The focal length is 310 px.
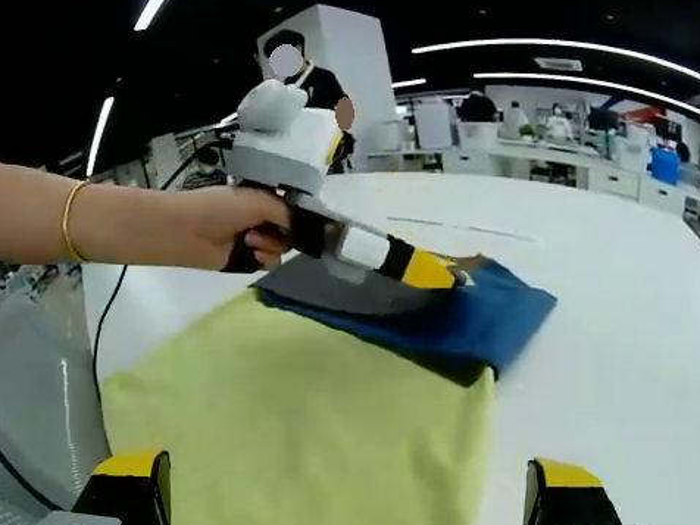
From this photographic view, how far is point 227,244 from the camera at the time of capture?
21.2 cm

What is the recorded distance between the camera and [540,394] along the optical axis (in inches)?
7.09

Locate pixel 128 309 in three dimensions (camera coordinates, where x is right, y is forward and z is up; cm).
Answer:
(-39.9, 45.7, -6.8)

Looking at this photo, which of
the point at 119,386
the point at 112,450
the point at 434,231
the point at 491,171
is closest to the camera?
the point at 112,450

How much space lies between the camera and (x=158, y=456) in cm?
7.2

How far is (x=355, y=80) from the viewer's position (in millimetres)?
2908

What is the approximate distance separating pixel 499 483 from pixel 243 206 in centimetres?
23.2

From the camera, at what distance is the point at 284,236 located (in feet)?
0.731

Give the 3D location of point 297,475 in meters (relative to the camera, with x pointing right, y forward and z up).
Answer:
(-0.031, 0.150, -0.124)

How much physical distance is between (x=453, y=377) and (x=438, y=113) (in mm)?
2669

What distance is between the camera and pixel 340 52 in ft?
8.953

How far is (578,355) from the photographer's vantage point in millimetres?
205

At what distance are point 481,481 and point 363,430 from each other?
81 millimetres

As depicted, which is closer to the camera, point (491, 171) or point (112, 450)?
point (112, 450)

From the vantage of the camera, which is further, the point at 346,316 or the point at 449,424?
the point at 346,316

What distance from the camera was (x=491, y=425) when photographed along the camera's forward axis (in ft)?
0.532

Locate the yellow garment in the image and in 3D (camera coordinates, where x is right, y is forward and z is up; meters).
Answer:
[313,449], at (-0.022, 0.167, -0.114)

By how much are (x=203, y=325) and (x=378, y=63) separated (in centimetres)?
376.1
